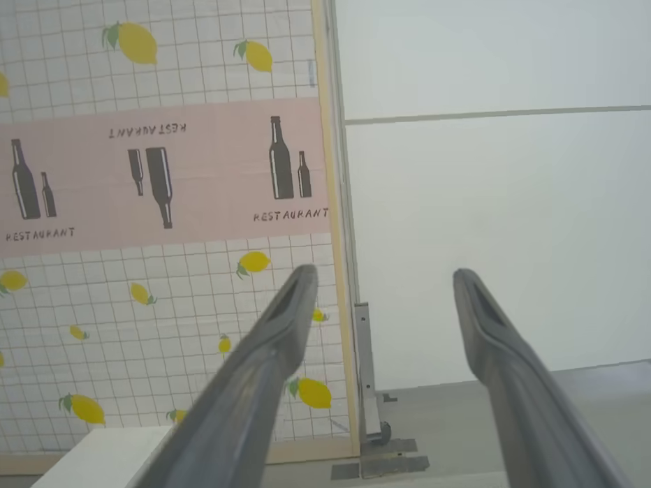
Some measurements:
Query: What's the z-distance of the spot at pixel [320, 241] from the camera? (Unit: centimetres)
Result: Around 83.9cm.
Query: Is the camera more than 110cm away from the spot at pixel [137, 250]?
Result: no
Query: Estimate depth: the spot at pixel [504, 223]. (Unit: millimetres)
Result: Looks like 947mm.
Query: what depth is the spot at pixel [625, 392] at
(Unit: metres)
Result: It's about 0.960m away.
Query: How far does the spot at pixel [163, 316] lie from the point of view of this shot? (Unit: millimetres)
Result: Somewhere near 901mm.
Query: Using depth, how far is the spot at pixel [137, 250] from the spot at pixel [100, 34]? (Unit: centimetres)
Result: My estimate is 48.2cm.
